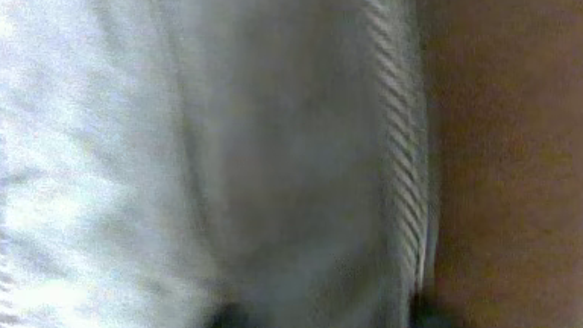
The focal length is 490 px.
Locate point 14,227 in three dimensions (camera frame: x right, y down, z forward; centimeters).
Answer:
(-7.5, 1.7, 14.0)

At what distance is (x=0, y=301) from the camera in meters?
0.143

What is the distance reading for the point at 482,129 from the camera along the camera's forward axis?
0.089 meters

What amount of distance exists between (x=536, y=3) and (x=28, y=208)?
13.3 cm

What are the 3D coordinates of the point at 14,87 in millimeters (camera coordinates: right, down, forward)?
(-71, -20, 131)

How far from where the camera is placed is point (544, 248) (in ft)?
0.286

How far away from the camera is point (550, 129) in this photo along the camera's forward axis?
0.085 metres

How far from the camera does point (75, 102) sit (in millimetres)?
124

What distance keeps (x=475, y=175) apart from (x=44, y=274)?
11.5 centimetres

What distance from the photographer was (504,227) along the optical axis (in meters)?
0.089

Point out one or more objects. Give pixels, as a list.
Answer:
- ribbed hem (393, 117)

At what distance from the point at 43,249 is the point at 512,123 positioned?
122 mm

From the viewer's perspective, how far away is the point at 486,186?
3.54 inches

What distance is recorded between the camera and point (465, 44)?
0.291 feet

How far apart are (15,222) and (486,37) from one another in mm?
128
